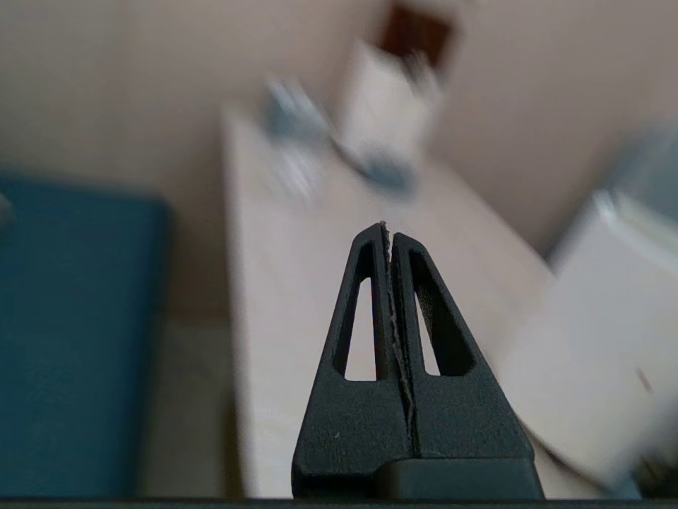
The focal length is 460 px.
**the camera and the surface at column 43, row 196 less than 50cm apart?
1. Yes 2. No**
2

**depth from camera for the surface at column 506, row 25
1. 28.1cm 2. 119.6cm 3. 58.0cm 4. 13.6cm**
2

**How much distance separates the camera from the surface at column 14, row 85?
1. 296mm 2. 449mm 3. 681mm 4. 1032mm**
4

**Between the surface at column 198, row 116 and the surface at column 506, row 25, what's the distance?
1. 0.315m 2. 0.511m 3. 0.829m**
3

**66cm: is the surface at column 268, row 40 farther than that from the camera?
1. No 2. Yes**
2

